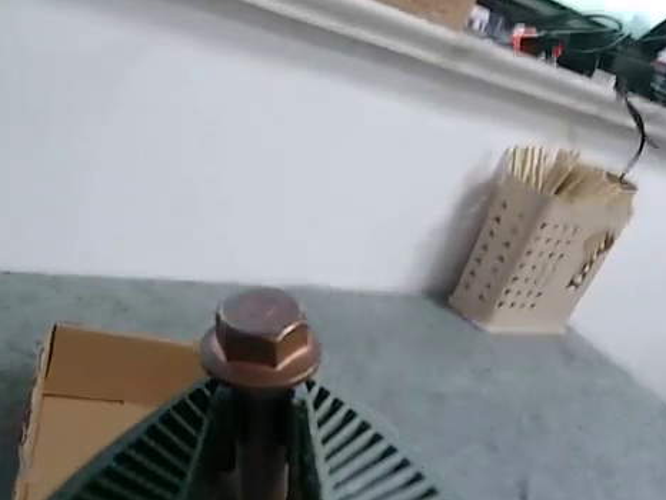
Prompt: What's the straight distance from pixel (639,239) over to pixel (413,367)? Use millimeters. Use a full sentence.
Response: Going straight from pixel (639,239) to pixel (413,367) covers 436 millimeters.

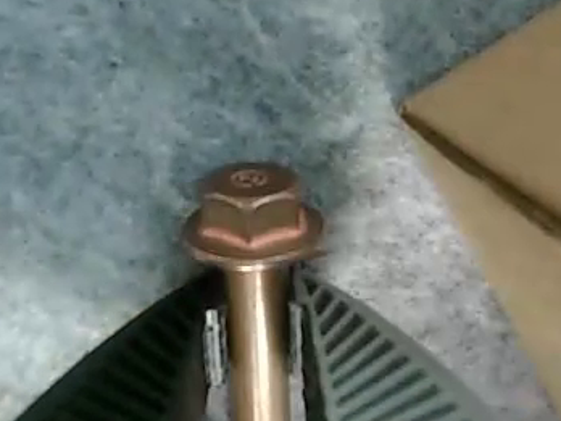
Prompt: What's the straight distance from pixel (521,284) over to pixel (50,133)? Use millimeters. Use a full sentence.
Response: Going straight from pixel (521,284) to pixel (50,133) covers 70 millimeters.

